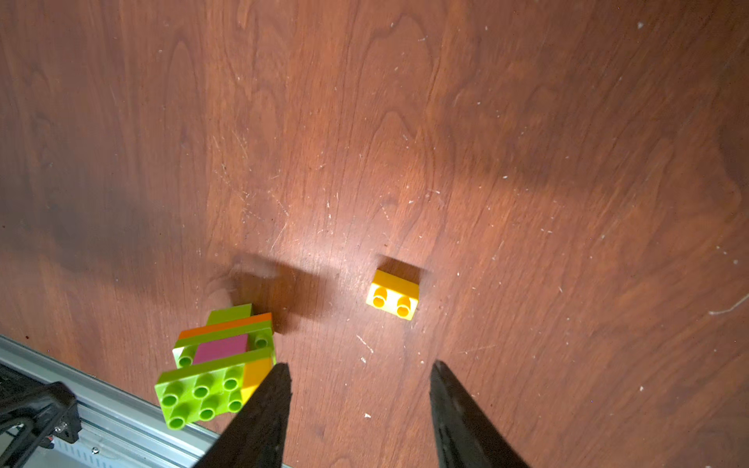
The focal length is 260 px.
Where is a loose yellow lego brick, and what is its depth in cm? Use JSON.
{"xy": [393, 300], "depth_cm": 17.0}
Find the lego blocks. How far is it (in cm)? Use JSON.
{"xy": [214, 364], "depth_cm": 16.5}
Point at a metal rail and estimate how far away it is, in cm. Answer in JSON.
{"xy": [121, 425], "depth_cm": 33.2}
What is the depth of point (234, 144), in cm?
18.6
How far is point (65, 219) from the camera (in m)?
0.25
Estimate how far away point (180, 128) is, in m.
0.19
